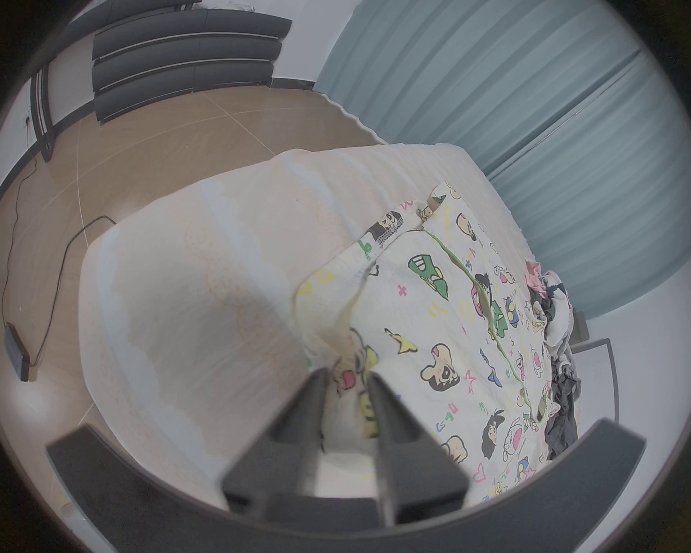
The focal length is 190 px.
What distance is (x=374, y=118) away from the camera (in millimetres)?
1275

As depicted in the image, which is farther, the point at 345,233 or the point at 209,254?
the point at 345,233

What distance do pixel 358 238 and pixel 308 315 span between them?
0.070 m

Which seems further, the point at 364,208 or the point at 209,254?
the point at 364,208

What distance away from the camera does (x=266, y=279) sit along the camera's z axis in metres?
0.093

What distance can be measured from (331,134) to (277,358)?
1.379m

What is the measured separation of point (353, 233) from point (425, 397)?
0.410 ft

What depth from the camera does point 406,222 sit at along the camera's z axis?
0.568 ft

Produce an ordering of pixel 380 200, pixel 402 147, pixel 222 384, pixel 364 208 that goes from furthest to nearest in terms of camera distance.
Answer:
pixel 402 147
pixel 380 200
pixel 364 208
pixel 222 384

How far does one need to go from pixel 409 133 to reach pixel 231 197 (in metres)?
1.639

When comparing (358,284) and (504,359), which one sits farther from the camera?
(504,359)

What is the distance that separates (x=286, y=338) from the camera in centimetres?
8.5

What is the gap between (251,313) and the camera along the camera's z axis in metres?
0.082

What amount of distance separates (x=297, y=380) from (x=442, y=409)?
10.8cm

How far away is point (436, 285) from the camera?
147 mm

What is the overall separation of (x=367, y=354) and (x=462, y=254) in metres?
0.152

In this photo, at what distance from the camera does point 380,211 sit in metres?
0.169

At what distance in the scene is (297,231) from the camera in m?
0.114

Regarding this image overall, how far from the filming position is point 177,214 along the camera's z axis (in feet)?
0.280

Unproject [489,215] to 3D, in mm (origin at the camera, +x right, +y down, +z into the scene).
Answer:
(438, -183, 460)

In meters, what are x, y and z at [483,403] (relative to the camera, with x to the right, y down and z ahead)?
(0.132, 0.121, 0.130)

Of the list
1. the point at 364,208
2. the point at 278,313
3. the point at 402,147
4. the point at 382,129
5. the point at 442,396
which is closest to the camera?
the point at 278,313

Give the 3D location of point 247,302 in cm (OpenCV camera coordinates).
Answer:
(-4.7, 1.3, 8.4)
